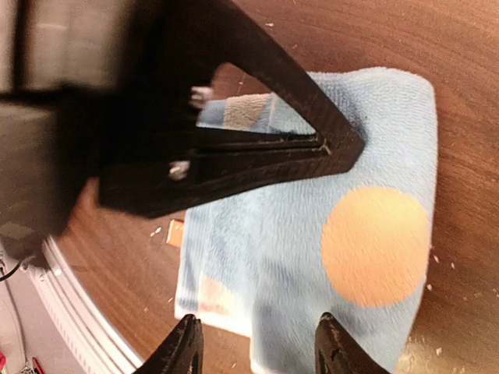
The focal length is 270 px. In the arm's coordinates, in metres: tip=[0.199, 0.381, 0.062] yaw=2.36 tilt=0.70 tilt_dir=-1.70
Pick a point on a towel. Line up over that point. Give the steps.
Towel: pixel (276, 256)
Spot straight below the gripper: (279, 310)
Gap right in the image ≈ -0.001 m
Gap up in the image ≈ 0.025 m
Image right, in the arm's axes = (cos(yaw), sin(yaw)) = (cos(2.36), sin(2.36)) = (-0.710, 0.704)
Image up, in the arm's axes = (-sin(yaw), cos(yaw)) = (-0.704, -0.710)
Move = gap right × image right + gap up × image up = -0.001 × (-0.710, 0.704) + 0.025 × (-0.704, -0.710) = (-0.017, -0.018) m
Goal = tip + move = (0.199, 0.381) + (-0.017, -0.018) = (0.182, 0.363) m
Distance to move = √((-0.017)² + (-0.018)²) = 0.025 m
Lined up before the move (within 0.02 m)? 0.025 ≥ 0.02, so no
